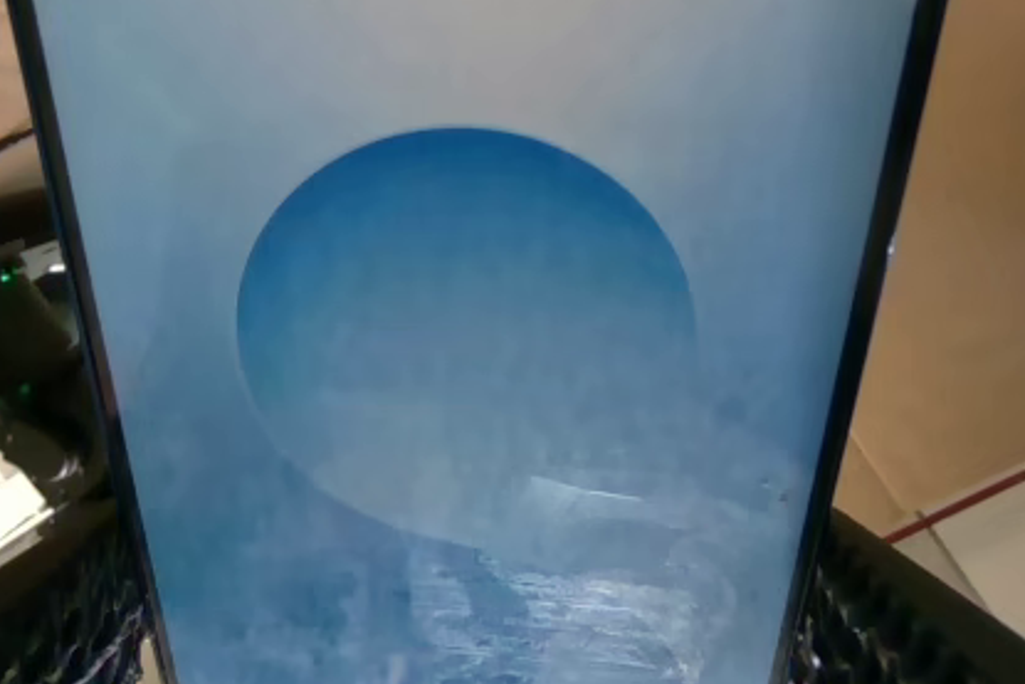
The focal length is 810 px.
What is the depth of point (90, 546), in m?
0.080
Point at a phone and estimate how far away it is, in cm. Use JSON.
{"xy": [480, 72], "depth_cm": 7.0}
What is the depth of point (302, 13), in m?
0.069
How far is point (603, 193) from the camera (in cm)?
7.3
